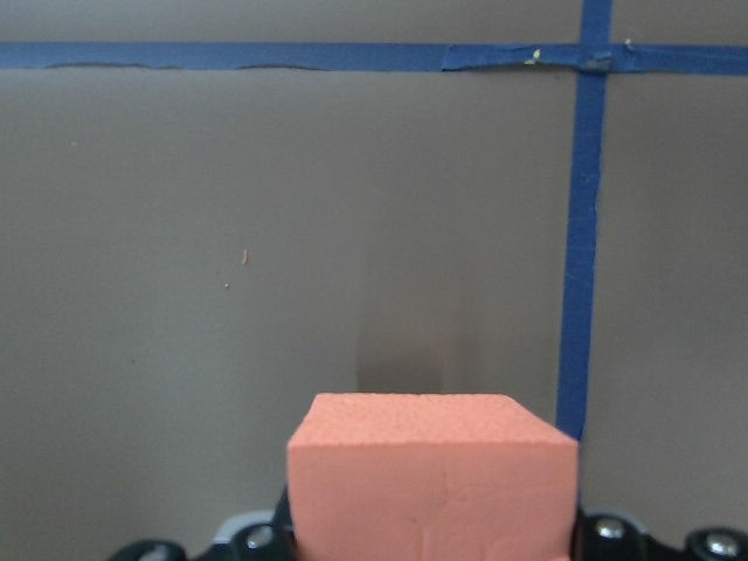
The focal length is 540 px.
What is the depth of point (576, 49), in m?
0.18
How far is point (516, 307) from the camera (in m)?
0.18
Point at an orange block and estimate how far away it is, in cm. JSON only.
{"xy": [401, 478], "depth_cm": 11.0}
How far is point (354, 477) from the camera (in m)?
0.11
